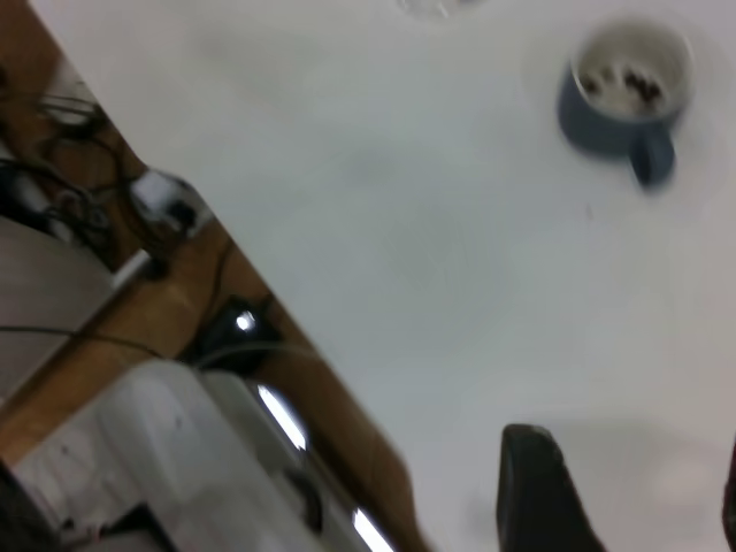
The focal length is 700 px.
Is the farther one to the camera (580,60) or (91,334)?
(91,334)

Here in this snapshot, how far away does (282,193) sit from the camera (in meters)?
0.61

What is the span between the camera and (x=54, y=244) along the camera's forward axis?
1.47m

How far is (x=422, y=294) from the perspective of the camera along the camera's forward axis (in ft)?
1.85

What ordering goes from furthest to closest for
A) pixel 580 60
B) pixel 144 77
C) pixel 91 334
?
pixel 91 334, pixel 144 77, pixel 580 60

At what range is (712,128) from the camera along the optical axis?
531mm

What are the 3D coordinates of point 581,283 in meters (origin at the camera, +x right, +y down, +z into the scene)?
(0.168, 0.001, 0.537)

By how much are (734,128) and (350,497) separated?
3.119 ft

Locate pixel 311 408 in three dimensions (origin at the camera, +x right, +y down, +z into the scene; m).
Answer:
(-0.099, 0.250, 1.374)

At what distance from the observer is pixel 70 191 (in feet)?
5.41

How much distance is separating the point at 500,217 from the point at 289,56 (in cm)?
24.0

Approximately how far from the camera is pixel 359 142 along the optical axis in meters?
0.60

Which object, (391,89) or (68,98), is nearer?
(391,89)

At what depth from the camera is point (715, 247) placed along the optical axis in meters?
0.52

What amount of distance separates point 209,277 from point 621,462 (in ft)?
3.80

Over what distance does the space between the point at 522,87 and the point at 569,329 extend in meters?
0.20

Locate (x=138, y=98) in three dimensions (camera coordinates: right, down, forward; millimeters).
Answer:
(-208, -171, 656)

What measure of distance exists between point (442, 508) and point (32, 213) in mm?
1372

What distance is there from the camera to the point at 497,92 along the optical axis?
575 mm

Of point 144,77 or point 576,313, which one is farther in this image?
point 144,77

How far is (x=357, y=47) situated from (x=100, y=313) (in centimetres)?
116.3

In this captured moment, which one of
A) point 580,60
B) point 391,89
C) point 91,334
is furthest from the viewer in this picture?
point 91,334

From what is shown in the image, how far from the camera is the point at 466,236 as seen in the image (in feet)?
1.85
